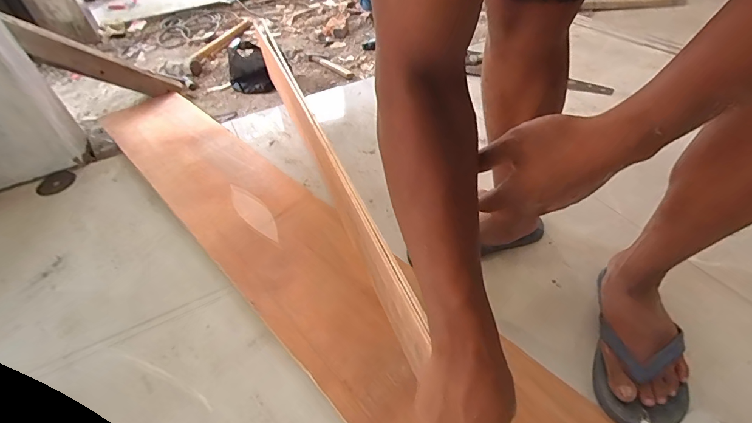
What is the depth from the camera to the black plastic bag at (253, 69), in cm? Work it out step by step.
Edge pixels: (237, 39), (257, 93)
Real span across the view ≈ 19.2 cm
Span in pixels = √((257 - 237)² + (93 - 39)²) = 58 px
Focal length ≈ 380 px
Distance from the camera = focal length × real span / span in pixels = 380 × 19.2 / 58 = 125.8 cm
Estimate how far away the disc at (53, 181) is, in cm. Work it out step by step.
Edge pixels: (36, 191), (75, 175)
Real span across the view ≈ 10.8 cm
Span in pixels = √((75 - 36)² + (191 - 175)²) = 42 px
Distance from the camera = focal length × real span / span in pixels = 380 × 10.8 / 42 = 97.7 cm
